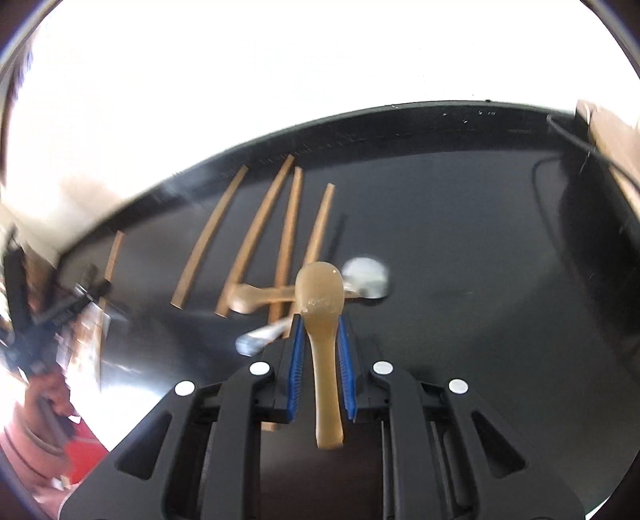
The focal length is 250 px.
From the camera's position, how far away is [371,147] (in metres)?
0.28

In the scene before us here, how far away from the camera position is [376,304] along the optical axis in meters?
0.19

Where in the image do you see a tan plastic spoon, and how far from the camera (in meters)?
[320,292], 0.123 meters

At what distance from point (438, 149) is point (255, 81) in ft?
0.78

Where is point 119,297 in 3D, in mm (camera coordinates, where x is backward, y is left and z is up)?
(-314, 341, -54)

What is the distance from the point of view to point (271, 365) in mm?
84

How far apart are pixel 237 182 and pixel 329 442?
33.8 centimetres

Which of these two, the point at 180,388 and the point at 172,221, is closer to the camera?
the point at 180,388

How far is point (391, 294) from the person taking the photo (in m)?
0.19

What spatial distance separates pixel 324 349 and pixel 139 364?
27.9 centimetres

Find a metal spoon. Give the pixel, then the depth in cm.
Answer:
[366, 276], 20.7 cm

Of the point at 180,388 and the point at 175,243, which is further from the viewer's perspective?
the point at 175,243

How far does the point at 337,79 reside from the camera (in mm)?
238

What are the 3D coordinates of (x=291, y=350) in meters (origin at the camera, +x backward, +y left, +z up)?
(-0.093, 0.011, -0.033)

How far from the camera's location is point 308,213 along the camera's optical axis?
0.26m

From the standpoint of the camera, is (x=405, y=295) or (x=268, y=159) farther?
(x=268, y=159)

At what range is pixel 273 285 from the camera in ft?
0.76

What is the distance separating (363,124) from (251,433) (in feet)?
1.09

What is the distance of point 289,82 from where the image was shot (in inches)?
9.24
